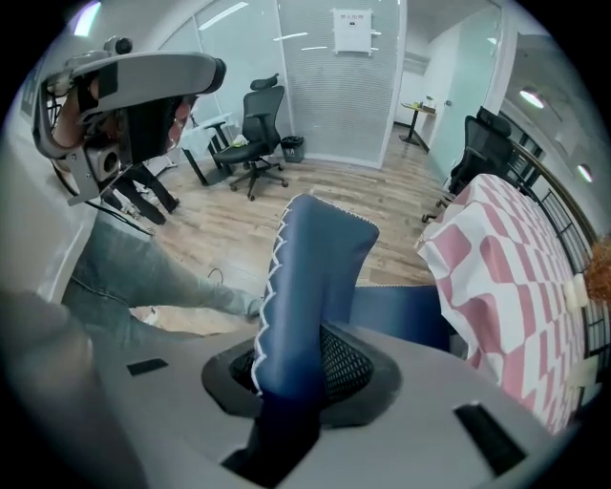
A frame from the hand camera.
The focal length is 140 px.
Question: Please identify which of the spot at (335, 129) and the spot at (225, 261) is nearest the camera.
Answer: spot at (225, 261)

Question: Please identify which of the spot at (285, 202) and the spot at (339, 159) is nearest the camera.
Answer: spot at (285, 202)

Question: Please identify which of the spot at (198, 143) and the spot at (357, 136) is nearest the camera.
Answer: spot at (198, 143)

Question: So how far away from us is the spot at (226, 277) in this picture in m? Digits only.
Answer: 0.96

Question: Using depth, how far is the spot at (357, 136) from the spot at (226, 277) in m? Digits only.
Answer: 1.94

